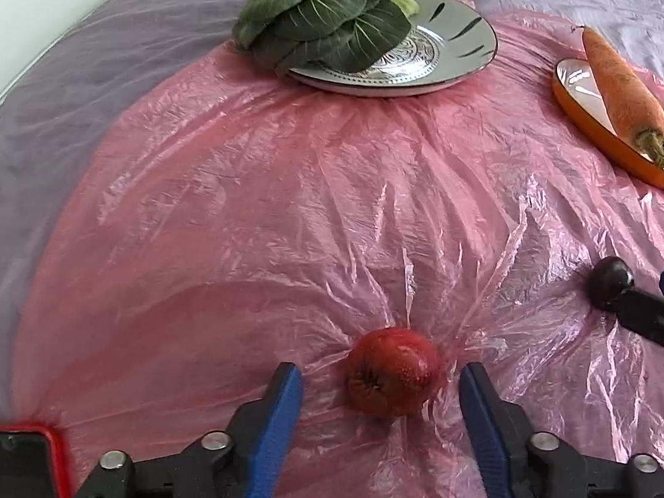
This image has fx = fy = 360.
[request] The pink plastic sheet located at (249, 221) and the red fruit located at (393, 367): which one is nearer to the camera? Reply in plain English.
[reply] Between the pink plastic sheet located at (249, 221) and the red fruit located at (393, 367), the one that comes first in depth is the red fruit.
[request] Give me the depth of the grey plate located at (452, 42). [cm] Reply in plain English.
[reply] The grey plate located at (452, 42) has a depth from the camera of 26.0 centimetres.
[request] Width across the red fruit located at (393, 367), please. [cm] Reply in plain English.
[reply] The red fruit located at (393, 367) has a width of 3.3 centimetres.
